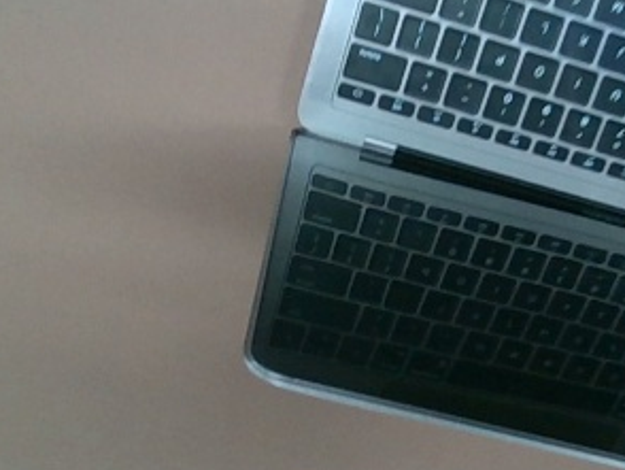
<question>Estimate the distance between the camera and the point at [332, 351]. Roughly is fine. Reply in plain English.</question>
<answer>The point at [332, 351] sits about 0.21 m away.</answer>
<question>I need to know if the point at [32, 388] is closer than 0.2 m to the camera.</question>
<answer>no</answer>
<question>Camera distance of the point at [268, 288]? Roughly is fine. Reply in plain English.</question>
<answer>Roughly 0.23 m from the viewpoint.</answer>
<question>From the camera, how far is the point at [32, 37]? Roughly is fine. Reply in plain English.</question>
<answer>It's 0.37 m away.</answer>
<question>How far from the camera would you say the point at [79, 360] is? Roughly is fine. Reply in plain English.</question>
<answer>Roughly 0.42 m.</answer>
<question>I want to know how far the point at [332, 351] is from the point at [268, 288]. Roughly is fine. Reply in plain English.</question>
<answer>Estimated: 0.03 m.</answer>
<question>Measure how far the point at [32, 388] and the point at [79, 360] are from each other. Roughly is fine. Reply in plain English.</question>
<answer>I'd say 0.03 m.</answer>
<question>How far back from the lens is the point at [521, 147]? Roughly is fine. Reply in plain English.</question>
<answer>Estimated at 0.38 m.</answer>
